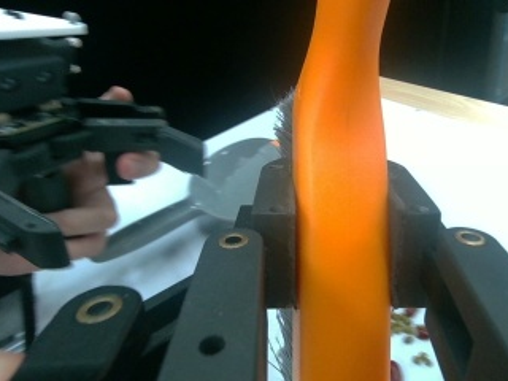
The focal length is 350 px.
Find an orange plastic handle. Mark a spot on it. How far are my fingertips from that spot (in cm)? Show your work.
Where the fingertips would meet: at (333, 210), depth ≈ 11.2 cm
Orange plastic handle: at (342, 316), depth ≈ 7.9 cm
Forward = object depth − fingertip depth = 7.9 − 11.2 = -3.3 cm
Right of the fingertips ≈ -0.1 cm
Down from the fingertips ≈ 2.2 cm
Distance = √(forward² + right² + down²) = √((-3.3)² + (-0.1)² + 2.2²) = 4.0 cm
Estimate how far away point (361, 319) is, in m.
0.079
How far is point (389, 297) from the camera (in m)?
0.083
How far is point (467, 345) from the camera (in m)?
0.066
